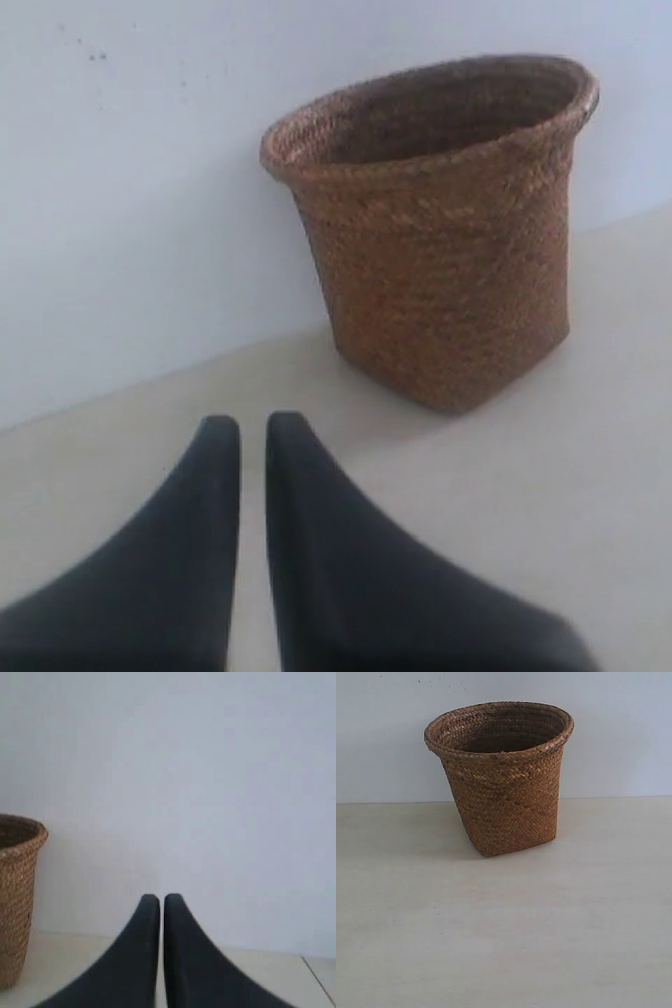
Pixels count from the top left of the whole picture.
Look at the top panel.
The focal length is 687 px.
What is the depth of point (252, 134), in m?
0.649
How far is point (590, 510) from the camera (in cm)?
46.3
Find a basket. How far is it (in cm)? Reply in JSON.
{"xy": [437, 232], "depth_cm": 48.5}
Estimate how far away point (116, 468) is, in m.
0.615
